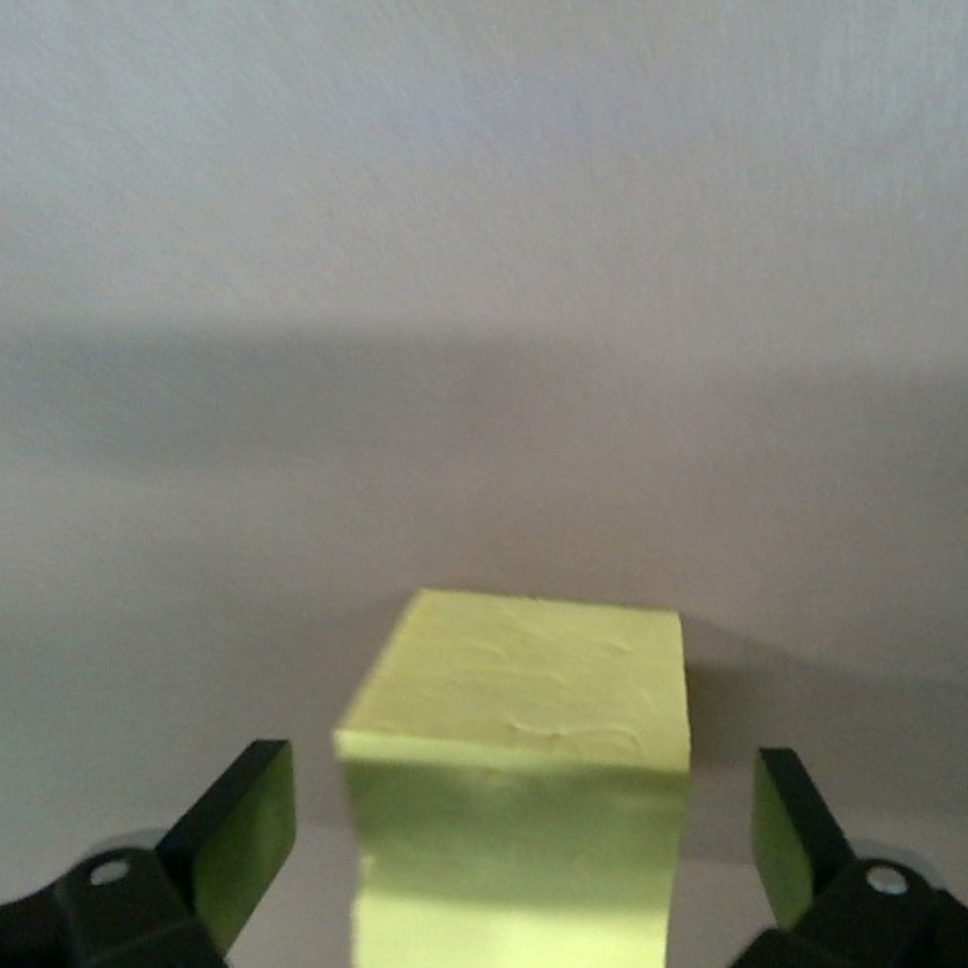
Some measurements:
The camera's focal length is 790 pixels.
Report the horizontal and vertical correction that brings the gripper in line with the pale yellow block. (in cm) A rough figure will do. Move the gripper 0 cm to the left and 2 cm up.
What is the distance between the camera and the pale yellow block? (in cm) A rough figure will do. Roughly 14 cm.
